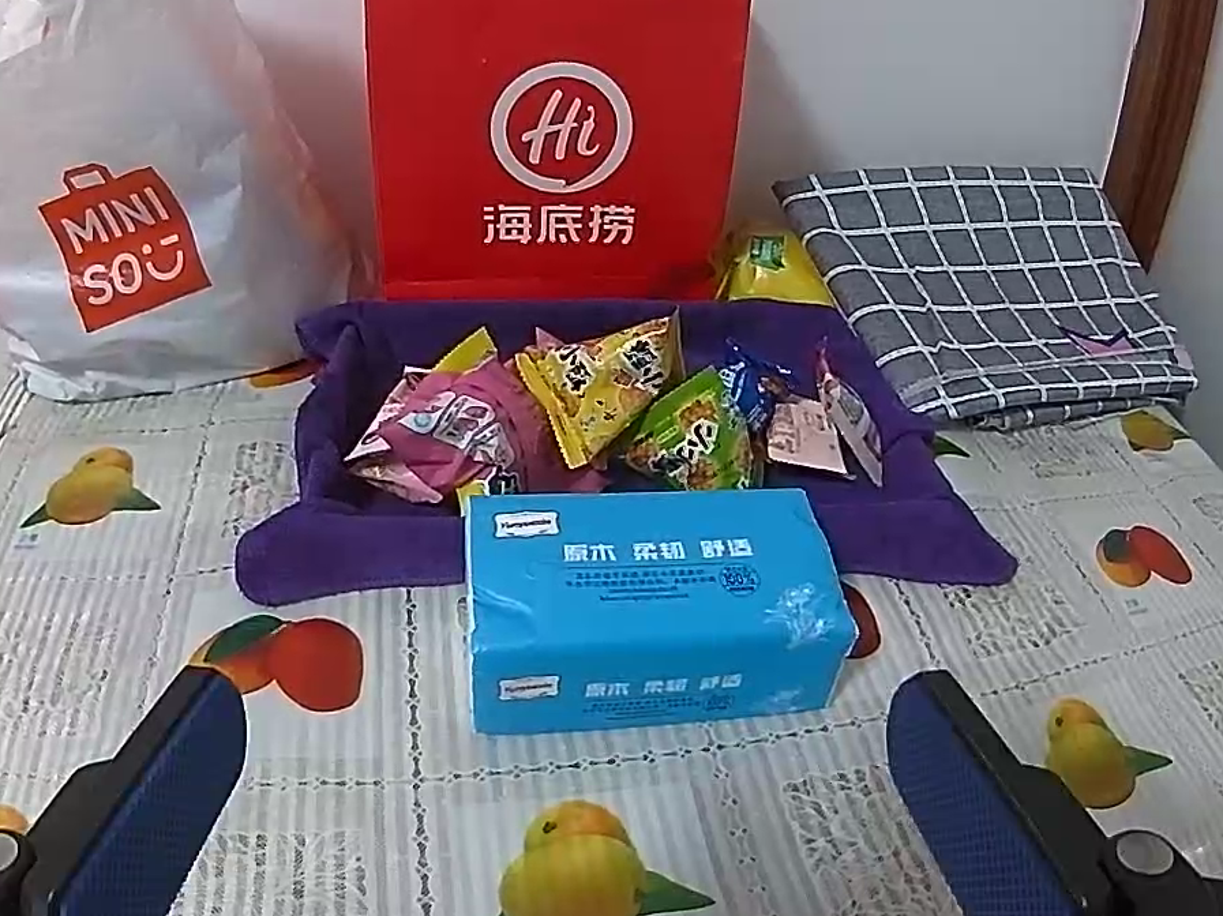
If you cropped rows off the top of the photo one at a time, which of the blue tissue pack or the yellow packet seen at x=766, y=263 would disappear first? the yellow packet
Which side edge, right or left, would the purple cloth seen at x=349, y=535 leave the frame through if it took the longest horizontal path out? right
